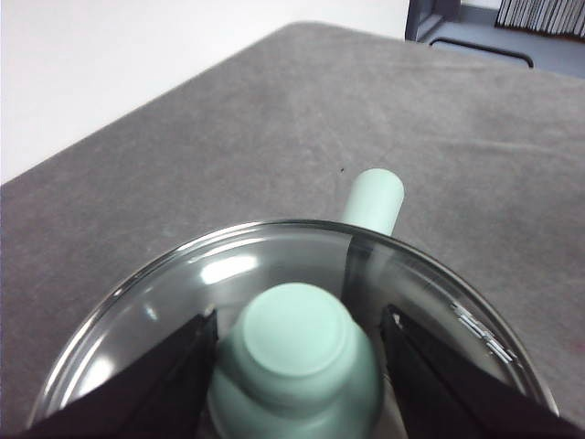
viewer distance to the green knob at pixel (296,358) (cm)	10
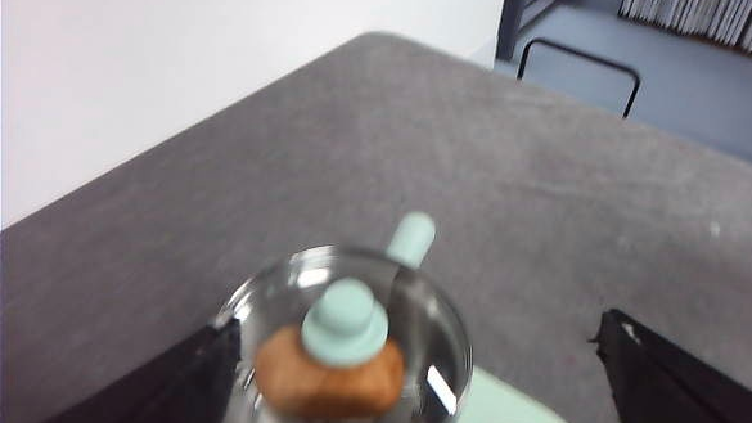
viewer distance to the pot at pixel (336,390) (cm)	34
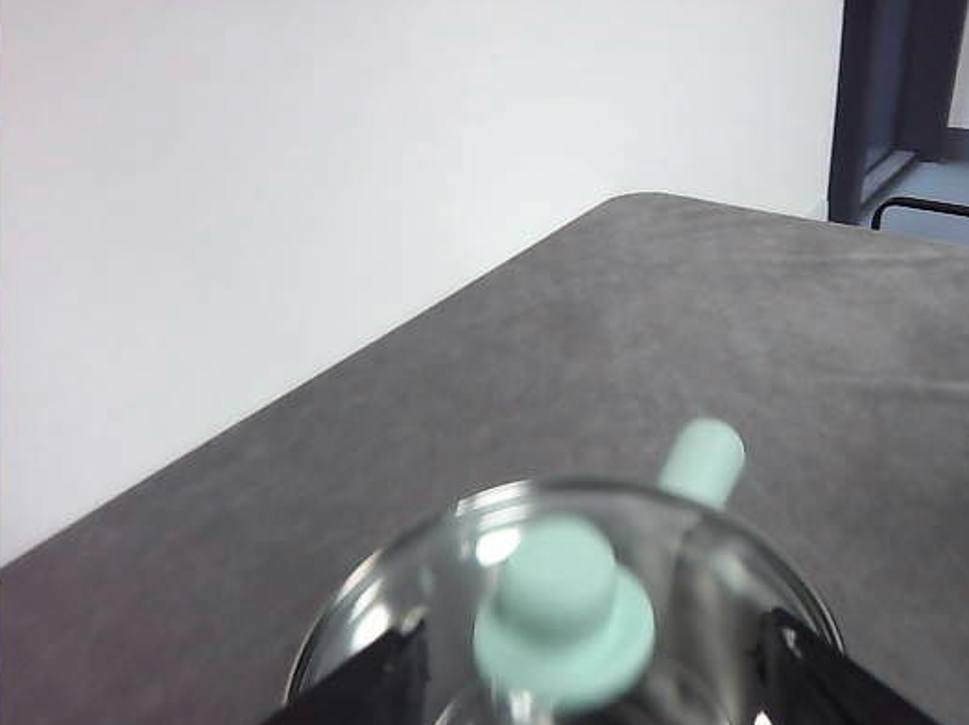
viewer distance to the lid at pixel (563,613) (cm)	22
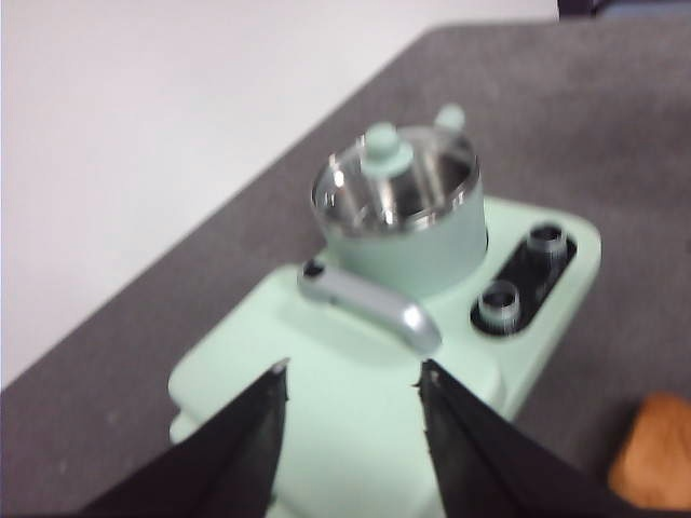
viewer distance to the mint-green small steamer at pixel (406,239) (cm)	41
